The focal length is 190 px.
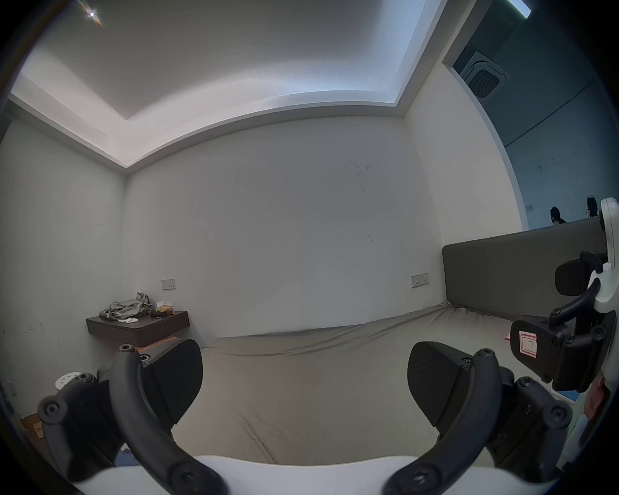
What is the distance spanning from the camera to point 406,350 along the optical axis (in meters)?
0.82

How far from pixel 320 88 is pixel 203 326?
2.52 metres

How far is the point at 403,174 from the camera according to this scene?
4.918 feet

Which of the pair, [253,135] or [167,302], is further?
[253,135]

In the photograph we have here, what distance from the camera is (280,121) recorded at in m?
1.54

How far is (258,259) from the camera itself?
4.679 feet

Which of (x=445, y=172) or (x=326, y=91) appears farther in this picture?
(x=326, y=91)

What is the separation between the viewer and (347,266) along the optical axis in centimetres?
142.0

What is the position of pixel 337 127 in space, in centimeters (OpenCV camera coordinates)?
(26.4, -113.1, 154.7)

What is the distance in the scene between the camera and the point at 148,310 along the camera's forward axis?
123.0cm

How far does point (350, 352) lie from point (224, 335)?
3.426 ft

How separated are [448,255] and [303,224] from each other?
1.23 m

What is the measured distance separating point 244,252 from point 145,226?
47.30 inches

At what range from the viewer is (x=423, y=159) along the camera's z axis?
1.47m

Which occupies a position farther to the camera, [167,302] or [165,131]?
[165,131]

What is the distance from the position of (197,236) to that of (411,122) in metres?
2.29

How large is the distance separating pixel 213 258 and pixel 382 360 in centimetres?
139.8

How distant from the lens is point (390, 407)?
0.45m

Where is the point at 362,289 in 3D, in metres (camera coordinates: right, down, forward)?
(0.407, 0.318, 1.404)

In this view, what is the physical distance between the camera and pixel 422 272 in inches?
55.66

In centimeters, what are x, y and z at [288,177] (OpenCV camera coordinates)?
(-16.8, -57.8, 148.8)
